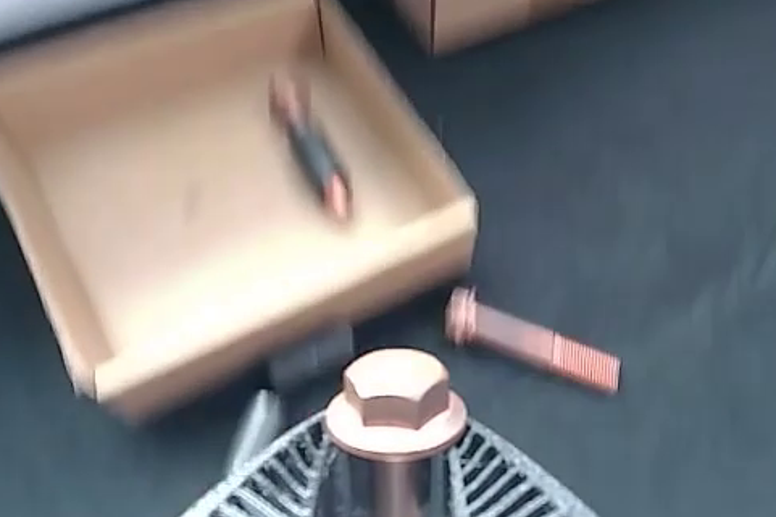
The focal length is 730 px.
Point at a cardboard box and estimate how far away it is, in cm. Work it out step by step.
Position in the image: (139, 209)
Edges: (24, 254), (406, 101)
Size in pixels = sqrt((406 - 24)**2 + (254 - 101)**2) = 412 px
True size ~ 16.7 cm
Depth = focal length * true size / size in pixels = 730 * 16.7 / 412 = 29.6 cm
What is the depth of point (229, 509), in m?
0.097
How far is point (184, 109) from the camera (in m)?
0.347
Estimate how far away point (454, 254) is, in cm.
30.1
